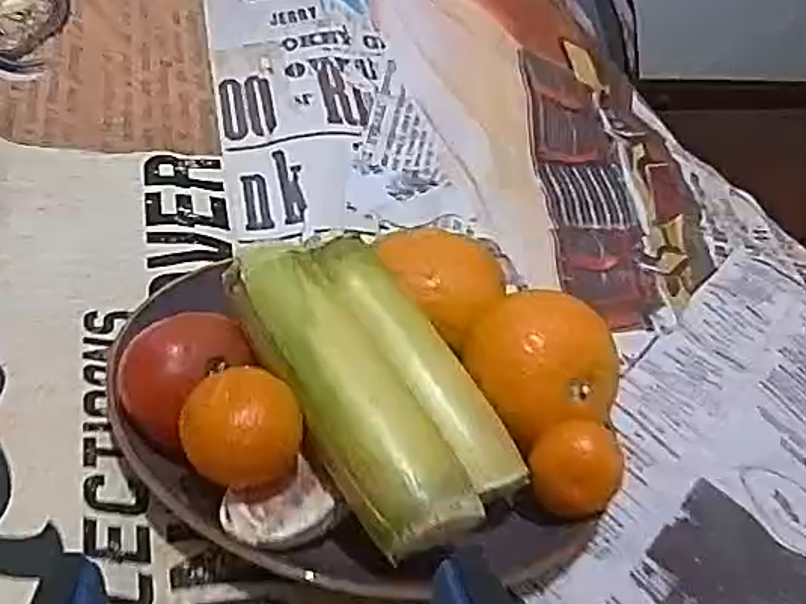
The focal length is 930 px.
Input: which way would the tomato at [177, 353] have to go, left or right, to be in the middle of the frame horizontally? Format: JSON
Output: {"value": "right"}
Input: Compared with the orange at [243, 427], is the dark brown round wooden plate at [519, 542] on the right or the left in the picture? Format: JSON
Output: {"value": "right"}
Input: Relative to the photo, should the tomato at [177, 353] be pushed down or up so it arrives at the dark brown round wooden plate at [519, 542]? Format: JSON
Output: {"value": "down"}
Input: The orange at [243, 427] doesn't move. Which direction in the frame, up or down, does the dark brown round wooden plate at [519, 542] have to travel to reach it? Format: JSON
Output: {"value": "up"}
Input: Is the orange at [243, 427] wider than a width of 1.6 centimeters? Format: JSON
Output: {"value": true}
